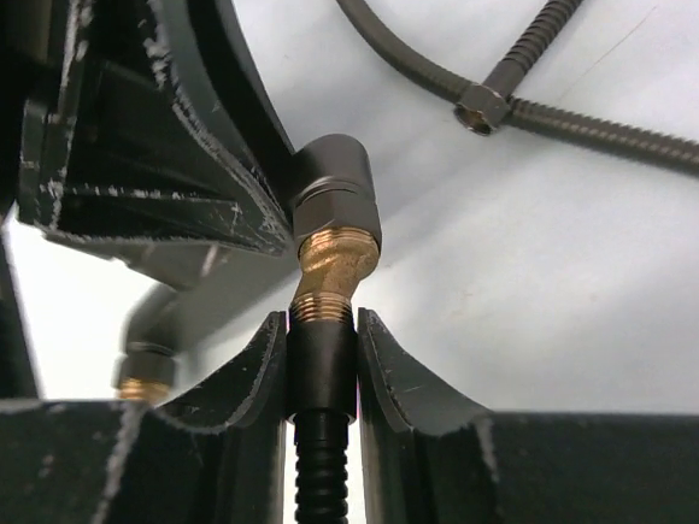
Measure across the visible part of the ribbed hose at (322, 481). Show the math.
True size ≈ 1.2 cm
Endpoints: (297, 481), (345, 481)
Apparent size = 345 - 297 = 48 px
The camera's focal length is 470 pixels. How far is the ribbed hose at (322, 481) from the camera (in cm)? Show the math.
Distance from the camera = focal length · true size / apparent size = 470 · 1.2 / 48 = 11.8 cm
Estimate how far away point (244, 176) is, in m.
0.142
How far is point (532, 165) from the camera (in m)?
0.229
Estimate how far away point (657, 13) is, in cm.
22.6
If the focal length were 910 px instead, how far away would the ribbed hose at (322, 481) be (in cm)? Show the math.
Distance from the camera = focal length · true size / apparent size = 910 · 1.2 / 48 = 22.8 cm
